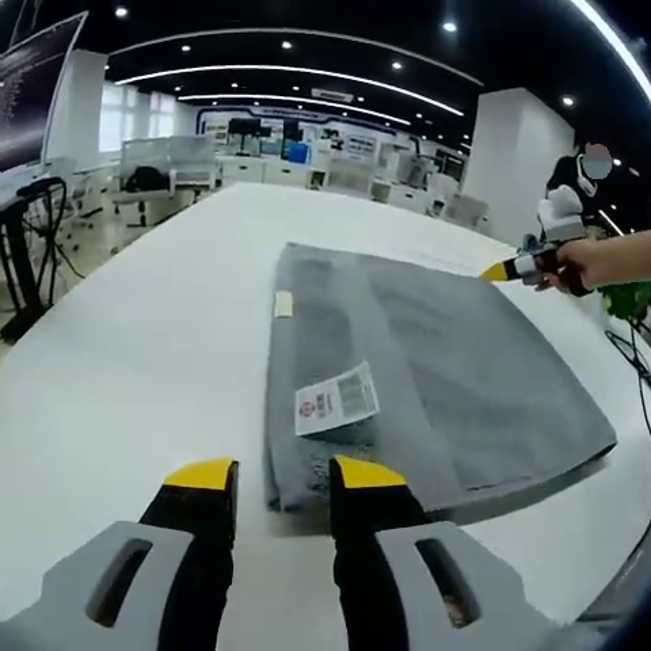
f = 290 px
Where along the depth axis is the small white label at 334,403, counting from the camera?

I'd estimate 15.8 cm.

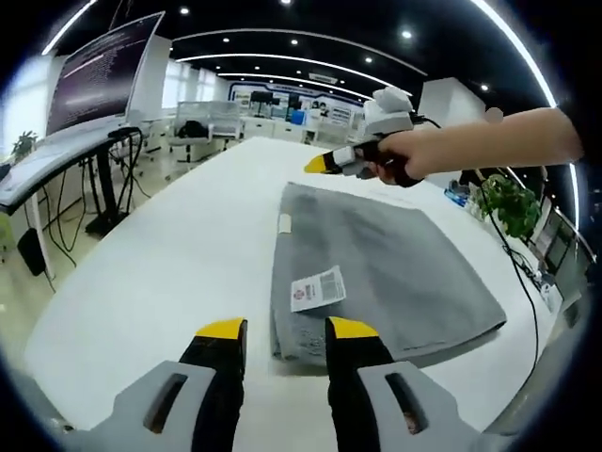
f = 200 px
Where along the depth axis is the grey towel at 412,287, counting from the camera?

I'd estimate 21.1 cm.

